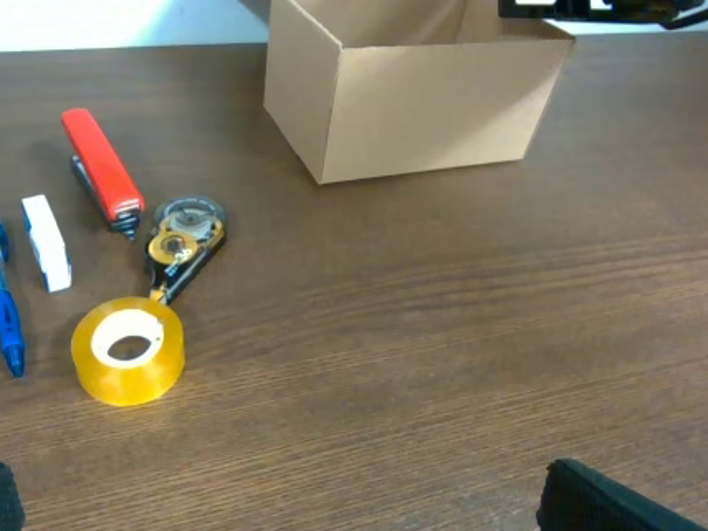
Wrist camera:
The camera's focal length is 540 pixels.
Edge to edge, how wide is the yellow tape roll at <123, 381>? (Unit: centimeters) 5.1
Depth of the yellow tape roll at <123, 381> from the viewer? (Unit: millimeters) 250
